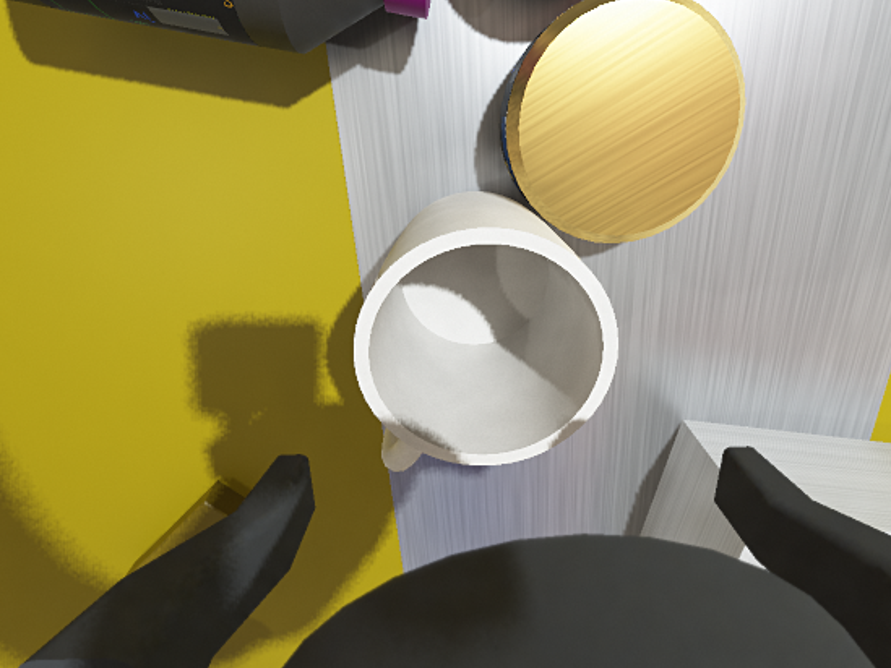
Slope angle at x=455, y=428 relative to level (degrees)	90 degrees
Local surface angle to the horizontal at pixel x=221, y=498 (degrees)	90 degrees
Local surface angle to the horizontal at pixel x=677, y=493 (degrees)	90 degrees
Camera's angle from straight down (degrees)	24 degrees
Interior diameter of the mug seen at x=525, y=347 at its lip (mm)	71 millimeters
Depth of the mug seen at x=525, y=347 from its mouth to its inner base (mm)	80 millimeters
